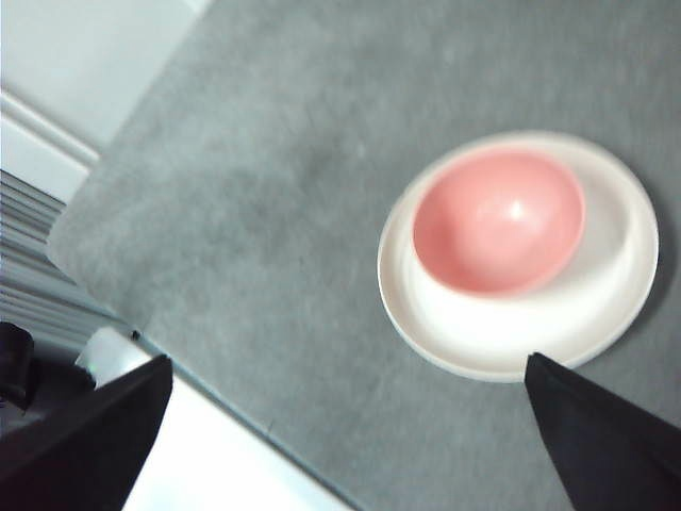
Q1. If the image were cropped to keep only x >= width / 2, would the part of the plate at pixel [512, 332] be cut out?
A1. no

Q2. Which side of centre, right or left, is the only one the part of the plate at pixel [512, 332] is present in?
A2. right

